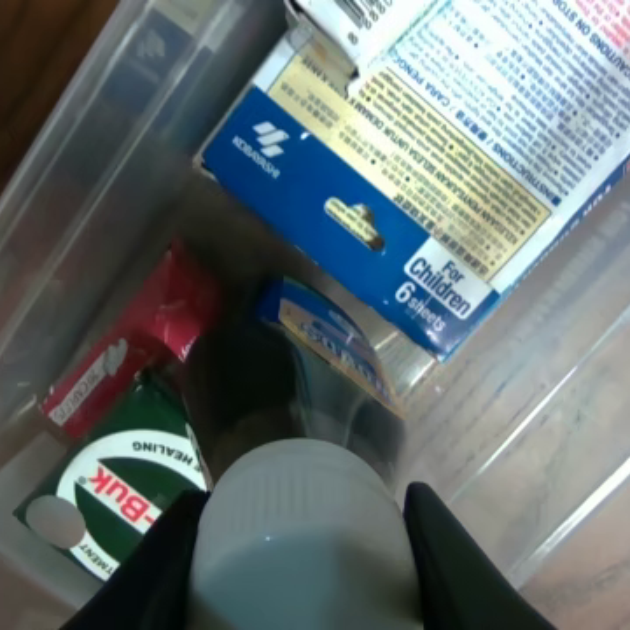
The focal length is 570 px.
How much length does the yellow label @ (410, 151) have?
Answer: 8.8cm.
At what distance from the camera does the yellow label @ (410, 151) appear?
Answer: 17.0cm.
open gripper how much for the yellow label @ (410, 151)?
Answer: 2.7cm.
